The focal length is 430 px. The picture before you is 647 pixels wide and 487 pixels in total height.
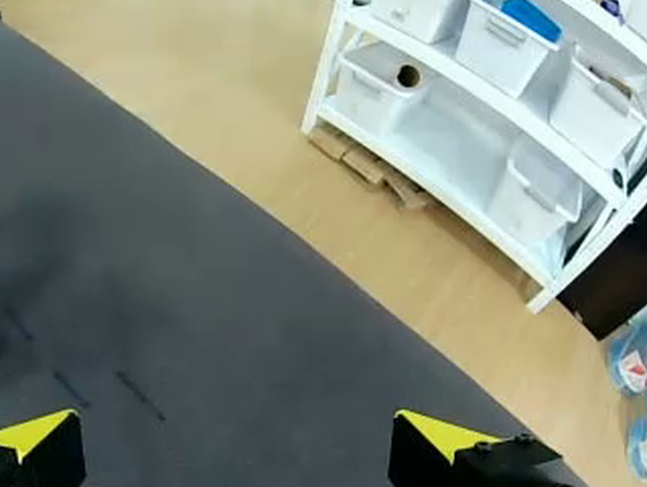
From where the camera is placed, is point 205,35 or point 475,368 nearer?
point 475,368

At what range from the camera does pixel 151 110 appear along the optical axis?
1.502 m

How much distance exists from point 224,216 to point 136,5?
7.895 feet

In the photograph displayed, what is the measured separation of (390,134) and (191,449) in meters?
1.397

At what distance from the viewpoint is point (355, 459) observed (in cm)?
25.8

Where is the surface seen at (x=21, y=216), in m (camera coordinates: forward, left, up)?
(0.299, 0.254, 0.027)

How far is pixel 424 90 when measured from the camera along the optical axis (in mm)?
1436

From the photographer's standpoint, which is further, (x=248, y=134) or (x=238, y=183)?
(x=248, y=134)

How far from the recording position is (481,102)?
156.0cm

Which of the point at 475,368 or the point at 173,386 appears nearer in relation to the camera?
the point at 173,386

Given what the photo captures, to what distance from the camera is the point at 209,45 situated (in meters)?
1.914

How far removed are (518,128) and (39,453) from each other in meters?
1.743

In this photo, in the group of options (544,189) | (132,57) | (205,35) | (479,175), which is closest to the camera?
(544,189)

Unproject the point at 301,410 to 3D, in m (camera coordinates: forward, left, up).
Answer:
(0.269, 0.013, -0.111)

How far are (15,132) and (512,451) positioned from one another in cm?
48.4

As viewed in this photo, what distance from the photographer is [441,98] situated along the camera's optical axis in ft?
5.472

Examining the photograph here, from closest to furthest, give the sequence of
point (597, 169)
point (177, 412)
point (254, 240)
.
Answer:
1. point (177, 412)
2. point (254, 240)
3. point (597, 169)

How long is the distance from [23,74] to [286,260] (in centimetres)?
42.8

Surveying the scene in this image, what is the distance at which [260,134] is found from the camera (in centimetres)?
156.5

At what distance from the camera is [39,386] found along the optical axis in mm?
224

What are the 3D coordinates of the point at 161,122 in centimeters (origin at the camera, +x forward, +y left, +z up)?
(147.4, 58.9, 45.9)

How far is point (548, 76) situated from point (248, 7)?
184.9cm

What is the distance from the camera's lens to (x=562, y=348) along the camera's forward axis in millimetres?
1306
